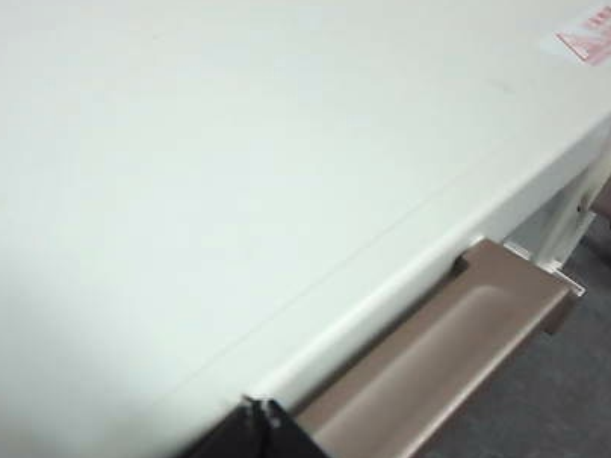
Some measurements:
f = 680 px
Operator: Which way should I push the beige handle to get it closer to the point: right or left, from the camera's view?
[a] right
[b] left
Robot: b
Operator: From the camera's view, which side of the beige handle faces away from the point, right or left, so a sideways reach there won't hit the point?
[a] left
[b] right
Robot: b
